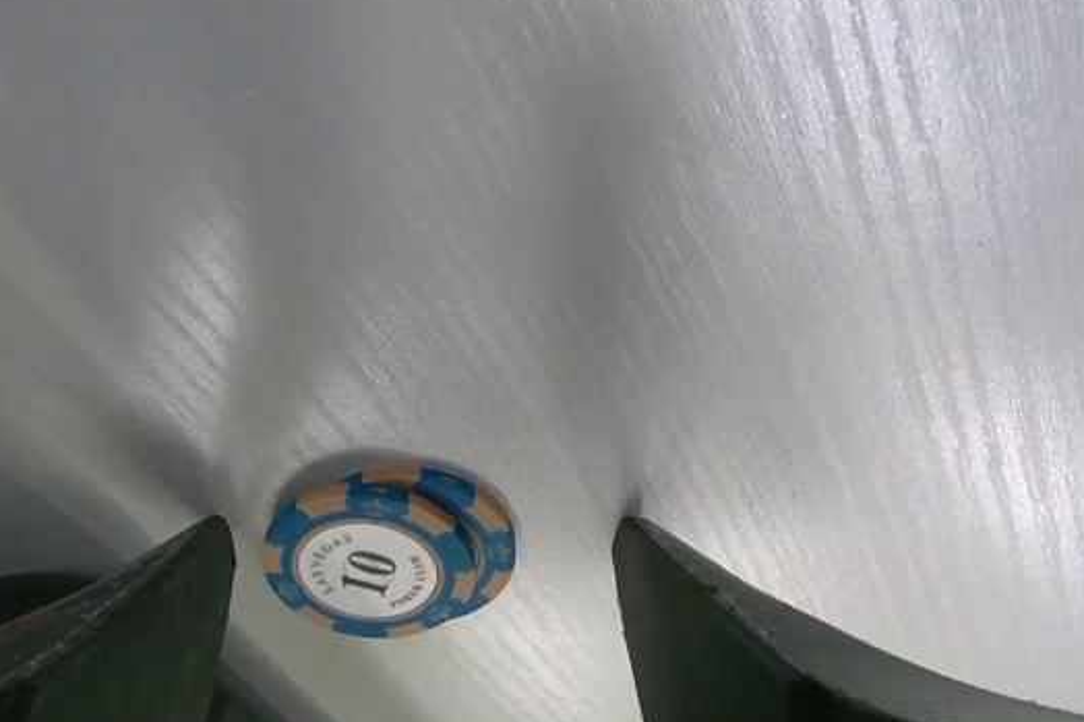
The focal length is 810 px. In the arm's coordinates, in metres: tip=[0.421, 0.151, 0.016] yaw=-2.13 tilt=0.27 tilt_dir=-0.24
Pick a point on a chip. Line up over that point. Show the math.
Chip: pixel (365, 559)
Spot straight below the gripper: (424, 533)
Error right in the image ≈ -0.010 m
Error up in the image ≈ -0.001 m
Image right, in the arm's axes = (cos(yaw), sin(yaw)) = (cos(-2.13), sin(-2.13)) = (-0.531, -0.848)
Image up, in the arm's axes = (-sin(yaw), cos(yaw)) = (0.848, -0.531)
Move = error right × image right + error up × image up = -0.010 × (-0.531, -0.848) + (-0.001) × (0.848, -0.531) = (0.004, 0.009) m
Goal = tip + move = (0.421, 0.151) + (0.004, 0.009) = (0.425, 0.160) m
Length of the move = √(0.004² + 0.009²) = 0.010 m
Already lined up (within 0.02 m)? 0.010 < 0.02, so yes
